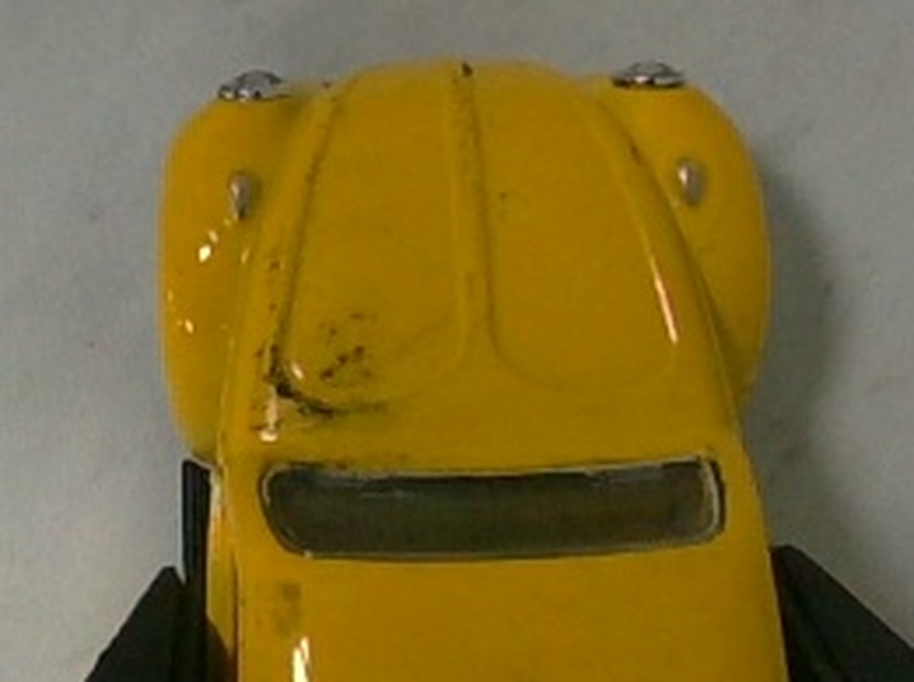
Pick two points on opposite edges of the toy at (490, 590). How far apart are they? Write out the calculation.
True size ≈ 3.5 cm
Edges: (209, 602), (769, 580)
Apparent size = √((769 − 209)² + (602 − 580)²) = 560 px
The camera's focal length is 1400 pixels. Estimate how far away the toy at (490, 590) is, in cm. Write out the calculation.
Depth = focal length × true size ÷ apparent size = 1400 × 3.5 ÷ 560 = 8.8 cm
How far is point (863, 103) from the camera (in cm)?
12.8
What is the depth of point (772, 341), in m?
0.12
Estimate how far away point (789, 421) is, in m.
0.12
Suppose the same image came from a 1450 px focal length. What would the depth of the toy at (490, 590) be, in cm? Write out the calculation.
Depth = focal length × true size ÷ apparent size = 1450 × 3.5 ÷ 560 = 9.1 cm
